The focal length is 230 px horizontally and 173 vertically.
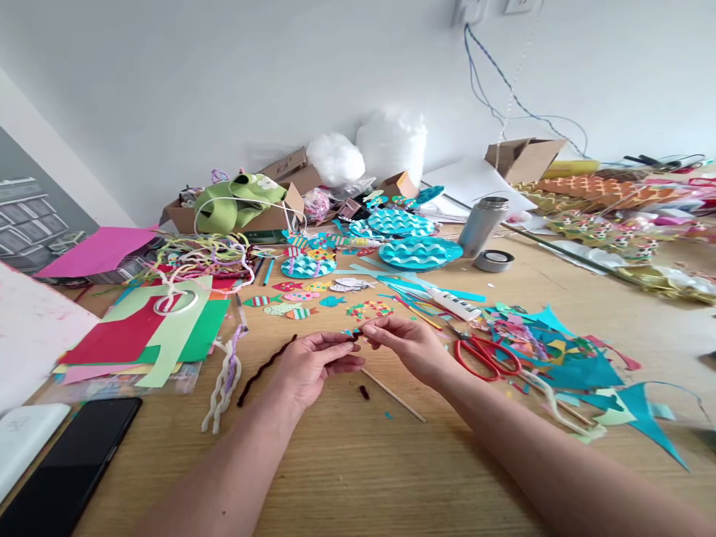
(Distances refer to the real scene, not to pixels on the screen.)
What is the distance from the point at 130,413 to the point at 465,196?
1090 millimetres

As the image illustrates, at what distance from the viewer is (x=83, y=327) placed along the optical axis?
0.35 m

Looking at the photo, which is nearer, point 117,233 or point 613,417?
point 613,417

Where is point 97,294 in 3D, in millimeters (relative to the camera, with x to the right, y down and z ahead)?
(-630, 84, 455)

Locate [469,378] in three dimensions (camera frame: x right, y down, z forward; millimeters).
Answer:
(114, 156, 279)

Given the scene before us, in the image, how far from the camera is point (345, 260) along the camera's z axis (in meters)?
0.61

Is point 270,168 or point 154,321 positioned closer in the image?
point 154,321

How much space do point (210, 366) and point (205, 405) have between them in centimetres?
6.5

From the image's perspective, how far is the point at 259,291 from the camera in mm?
493

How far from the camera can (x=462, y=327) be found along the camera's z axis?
0.44 m

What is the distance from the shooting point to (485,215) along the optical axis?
57.1cm

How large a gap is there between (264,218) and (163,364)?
0.46 m

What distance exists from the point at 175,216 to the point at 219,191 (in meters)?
0.23

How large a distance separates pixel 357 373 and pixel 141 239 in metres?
0.69

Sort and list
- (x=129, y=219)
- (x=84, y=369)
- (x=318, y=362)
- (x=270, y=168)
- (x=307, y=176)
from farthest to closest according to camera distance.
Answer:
(x=129, y=219) → (x=270, y=168) → (x=307, y=176) → (x=84, y=369) → (x=318, y=362)

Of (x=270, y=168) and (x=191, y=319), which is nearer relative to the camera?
(x=191, y=319)

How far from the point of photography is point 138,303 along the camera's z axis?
0.44m

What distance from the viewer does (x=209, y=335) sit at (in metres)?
0.37

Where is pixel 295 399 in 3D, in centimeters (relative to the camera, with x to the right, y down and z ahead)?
(-7.0, 18.9, 24.7)

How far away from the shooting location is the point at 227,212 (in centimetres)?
44.2

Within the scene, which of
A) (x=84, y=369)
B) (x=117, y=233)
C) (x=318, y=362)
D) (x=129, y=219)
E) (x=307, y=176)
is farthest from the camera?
(x=129, y=219)

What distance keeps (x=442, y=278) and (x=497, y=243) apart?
26.5 centimetres

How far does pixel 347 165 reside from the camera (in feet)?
2.96
